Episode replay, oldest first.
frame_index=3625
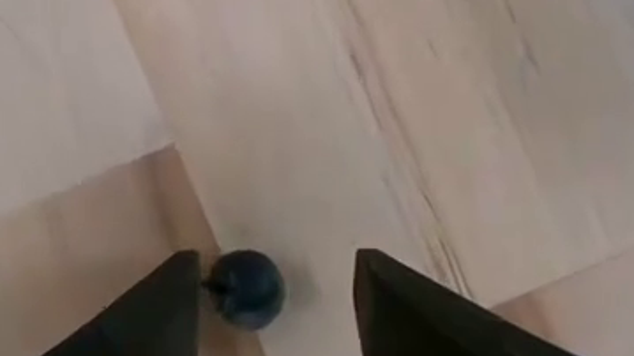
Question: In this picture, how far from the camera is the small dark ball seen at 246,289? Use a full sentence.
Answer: Seen from the camera, the small dark ball seen at 246,289 lies at a depth of 10.7 centimeters.

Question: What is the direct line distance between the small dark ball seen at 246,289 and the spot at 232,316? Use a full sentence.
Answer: The 3D distance between the small dark ball seen at 246,289 and the spot at 232,316 comes to 0.6 centimeters.

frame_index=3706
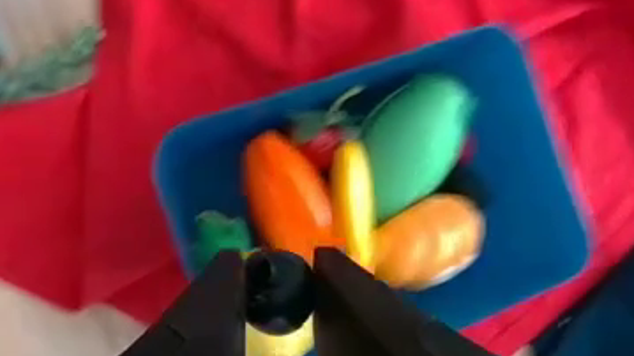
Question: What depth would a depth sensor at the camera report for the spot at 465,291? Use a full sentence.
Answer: The camera sees the spot at 465,291 at a depth of 28.3 centimeters.

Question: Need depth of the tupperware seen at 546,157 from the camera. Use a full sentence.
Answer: The depth of the tupperware seen at 546,157 is 29.9 centimeters.

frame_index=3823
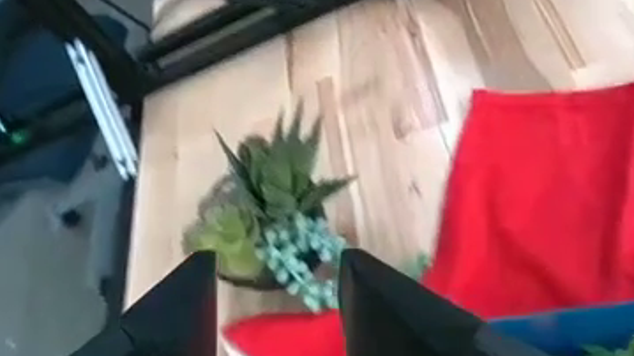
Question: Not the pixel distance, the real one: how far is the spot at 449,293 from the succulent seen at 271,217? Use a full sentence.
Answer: A straight line from the spot at 449,293 to the succulent seen at 271,217 would be 12.6 centimeters long.

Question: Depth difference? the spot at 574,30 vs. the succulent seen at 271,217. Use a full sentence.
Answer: Measured from the camera, the spot at 574,30 sits behind the succulent seen at 271,217 by 7.1 centimeters.

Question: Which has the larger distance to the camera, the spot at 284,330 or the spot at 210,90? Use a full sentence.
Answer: From the camera's viewpoint, the farther of the spot at 284,330 and the spot at 210,90 is the spot at 210,90.

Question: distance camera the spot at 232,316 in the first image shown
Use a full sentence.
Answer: The spot at 232,316 in the first image shown is at a depth of 10.8 centimeters.

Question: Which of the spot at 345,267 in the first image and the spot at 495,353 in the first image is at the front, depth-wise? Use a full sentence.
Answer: For the spot at 345,267 in the first image versus the spot at 495,353 in the first image, closer to the camera is the spot at 495,353 in the first image.

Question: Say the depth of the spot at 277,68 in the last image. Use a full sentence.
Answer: The spot at 277,68 in the last image sits 58.3 centimeters from the camera.

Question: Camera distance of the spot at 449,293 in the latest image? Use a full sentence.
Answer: Relative to the camera, the spot at 449,293 in the latest image sits at a depth of 38.9 centimeters.

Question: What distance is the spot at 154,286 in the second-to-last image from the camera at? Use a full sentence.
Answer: The spot at 154,286 in the second-to-last image lies at roughly 28.0 centimeters from the camera.

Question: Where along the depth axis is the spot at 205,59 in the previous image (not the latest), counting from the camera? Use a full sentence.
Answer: Looking through the camera, the spot at 205,59 in the previous image (not the latest) is about 29.6 centimeters away.

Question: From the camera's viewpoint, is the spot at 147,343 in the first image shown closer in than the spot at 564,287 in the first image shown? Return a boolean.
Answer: true

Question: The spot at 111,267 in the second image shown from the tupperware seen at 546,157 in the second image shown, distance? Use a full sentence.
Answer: The distance from the spot at 111,267 in the second image shown to the tupperware seen at 546,157 in the second image shown is 22.0 centimeters.

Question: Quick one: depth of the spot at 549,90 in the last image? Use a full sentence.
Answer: The range from the camera to the spot at 549,90 in the last image is 44.3 centimeters.

